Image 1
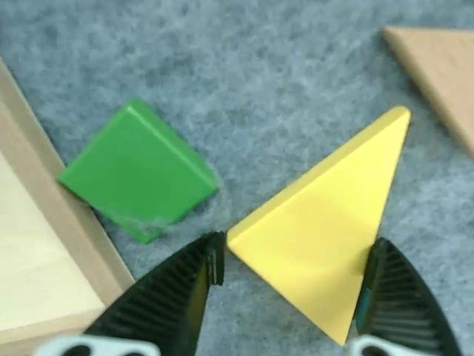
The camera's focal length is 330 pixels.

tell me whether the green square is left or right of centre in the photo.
left
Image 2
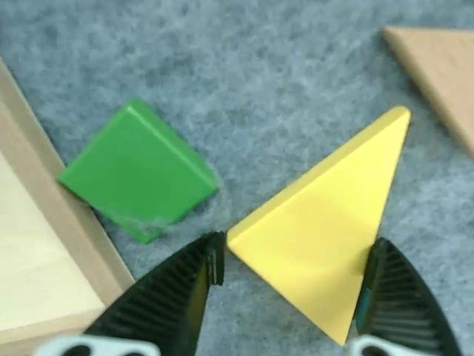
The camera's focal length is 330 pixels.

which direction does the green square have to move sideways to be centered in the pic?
right
